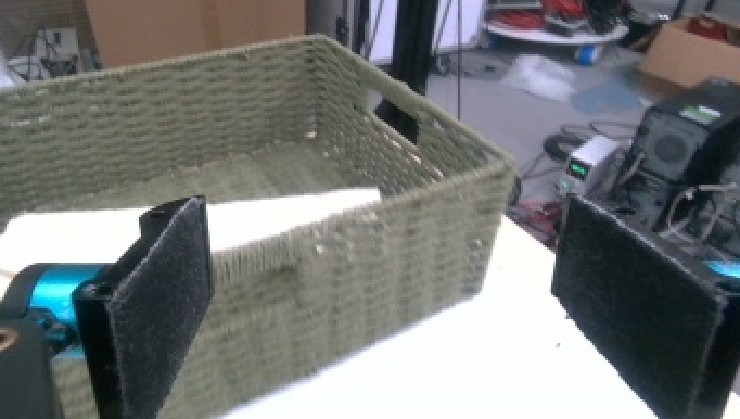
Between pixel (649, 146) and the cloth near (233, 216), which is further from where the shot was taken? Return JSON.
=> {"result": "pixel (649, 146)"}
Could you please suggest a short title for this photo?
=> Robot gripper beside a woven basket
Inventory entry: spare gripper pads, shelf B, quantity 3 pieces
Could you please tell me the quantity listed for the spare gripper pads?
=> 3 pieces
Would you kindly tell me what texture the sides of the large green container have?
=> A woven, rope-like texture
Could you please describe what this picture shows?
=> A gripper with two black fingers is open near a green woven basket holding something white, on a white surface in a cluttered workspace.
